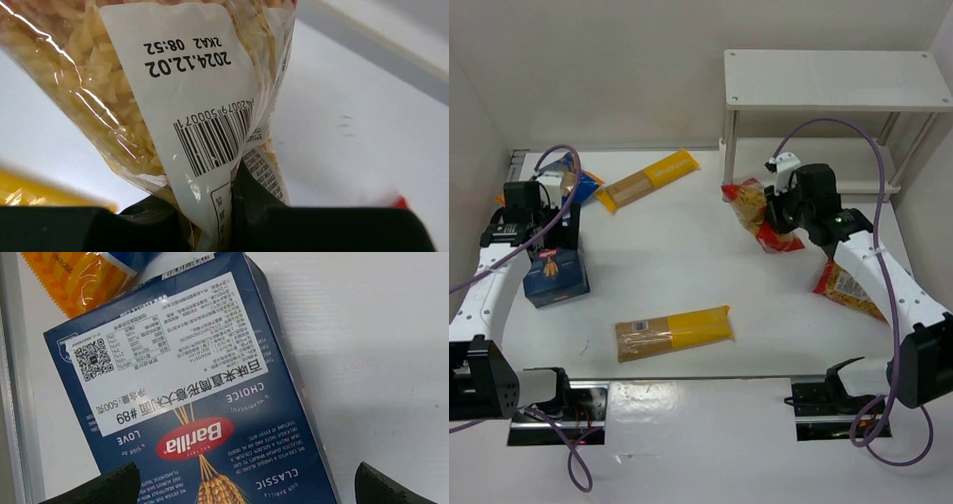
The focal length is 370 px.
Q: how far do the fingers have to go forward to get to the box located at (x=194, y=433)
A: About 6.0 cm.
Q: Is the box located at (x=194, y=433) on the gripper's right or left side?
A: Left, that's it.
